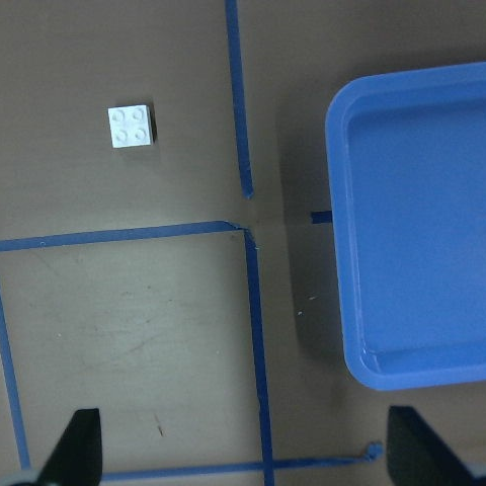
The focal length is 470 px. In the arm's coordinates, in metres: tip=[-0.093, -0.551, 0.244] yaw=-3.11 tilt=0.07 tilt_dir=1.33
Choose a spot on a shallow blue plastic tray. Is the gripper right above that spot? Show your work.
Shallow blue plastic tray: at (428, 146)
Where the gripper would land: (229, 257)
Error right in the picture ≈ 0.170 m
Error up in the picture ≈ 0.097 m
Picture right, in the arm's axes = (cos(yaw), sin(yaw)) = (cos(-3.11), sin(-3.11)) = (-1.000, -0.032)
Picture up, in the arm's axes = (-sin(yaw), cos(yaw)) = (0.032, -1.000)
Move = error right × picture right + error up × picture up = 0.170 × (-1.000, -0.032) + 0.097 × (0.032, -1.000) = (-0.167, -0.102) m
Target = tip + move = (-0.093, -0.551) + (-0.167, -0.102) = (-0.260, -0.653) m
Distance to move = √((-0.167)² + (-0.102)²) = 0.196 m
Lined up (within 0.02 m)? 0.196 ≥ 0.02, so no
